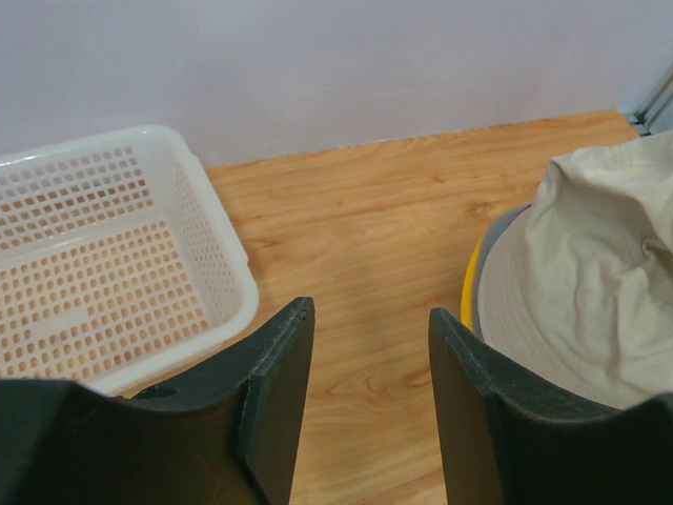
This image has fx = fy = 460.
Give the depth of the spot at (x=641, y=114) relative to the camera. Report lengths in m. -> 0.79 m
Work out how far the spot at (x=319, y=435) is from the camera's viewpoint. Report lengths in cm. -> 44 cm
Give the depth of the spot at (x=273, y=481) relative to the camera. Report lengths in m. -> 0.09 m
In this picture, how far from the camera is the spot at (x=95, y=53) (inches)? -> 18 in
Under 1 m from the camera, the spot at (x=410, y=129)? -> Yes
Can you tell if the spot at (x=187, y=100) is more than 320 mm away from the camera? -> Yes
